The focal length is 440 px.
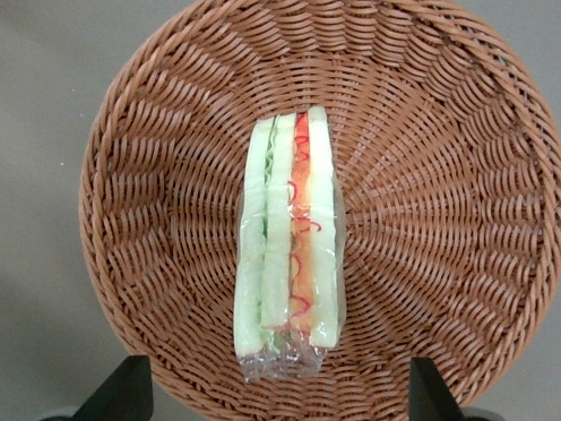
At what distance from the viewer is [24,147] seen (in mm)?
331

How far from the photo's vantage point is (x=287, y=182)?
236mm

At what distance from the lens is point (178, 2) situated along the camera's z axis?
11.87 inches

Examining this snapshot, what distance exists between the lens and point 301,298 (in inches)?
7.93

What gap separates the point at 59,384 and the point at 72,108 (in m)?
0.216

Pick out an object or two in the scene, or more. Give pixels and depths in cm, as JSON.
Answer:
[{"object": "sandwich", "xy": [287, 240], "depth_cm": 21.7}, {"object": "basket", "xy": [450, 173], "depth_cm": 28.3}]

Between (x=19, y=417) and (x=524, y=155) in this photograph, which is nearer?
(x=524, y=155)

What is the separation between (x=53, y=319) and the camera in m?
0.351

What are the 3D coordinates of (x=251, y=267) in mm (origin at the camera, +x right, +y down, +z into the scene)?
(-13, 28, 214)

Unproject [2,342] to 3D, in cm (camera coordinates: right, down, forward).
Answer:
(-21.7, 10.4, 35.9)

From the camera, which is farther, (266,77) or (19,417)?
(19,417)

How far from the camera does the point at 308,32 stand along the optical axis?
268 mm

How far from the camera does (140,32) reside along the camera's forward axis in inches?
12.11

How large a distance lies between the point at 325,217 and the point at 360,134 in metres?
0.087

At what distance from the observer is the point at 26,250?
34.4 centimetres

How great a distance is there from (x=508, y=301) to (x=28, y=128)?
1.137ft

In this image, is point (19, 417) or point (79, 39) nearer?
point (79, 39)

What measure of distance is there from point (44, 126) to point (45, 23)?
69mm
